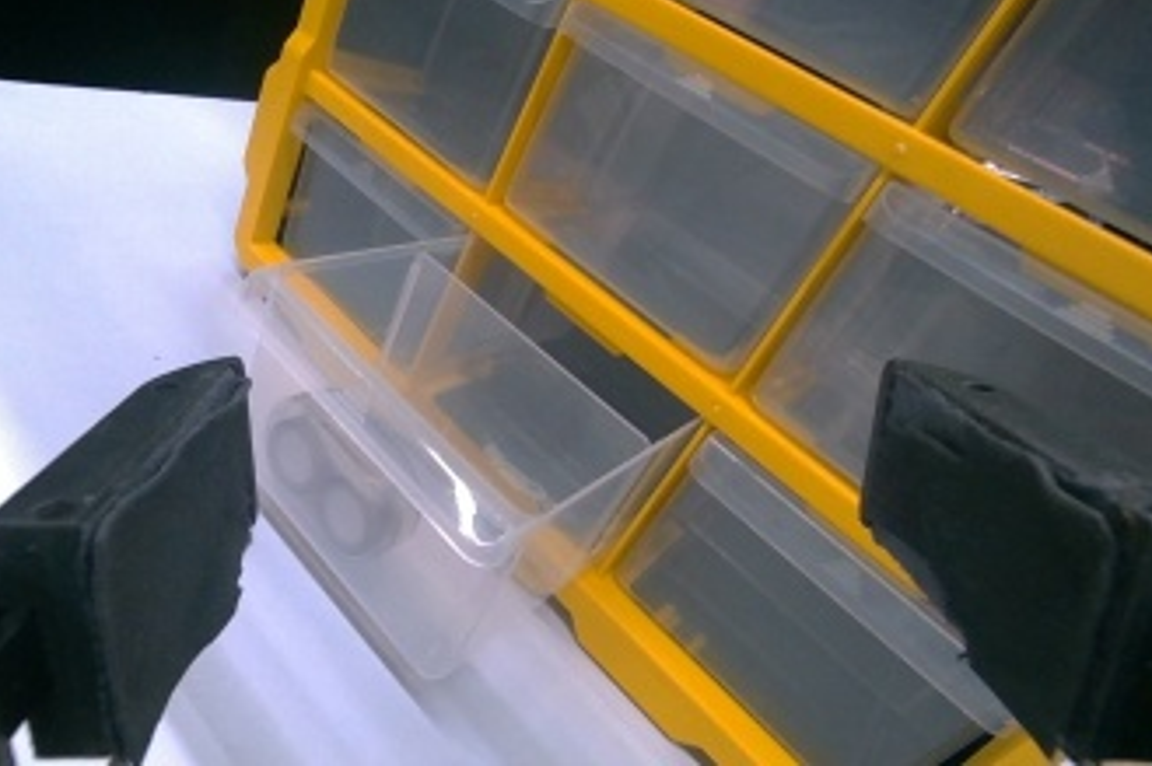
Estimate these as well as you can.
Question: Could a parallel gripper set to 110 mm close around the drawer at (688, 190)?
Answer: yes

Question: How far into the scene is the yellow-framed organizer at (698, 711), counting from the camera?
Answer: 267 mm

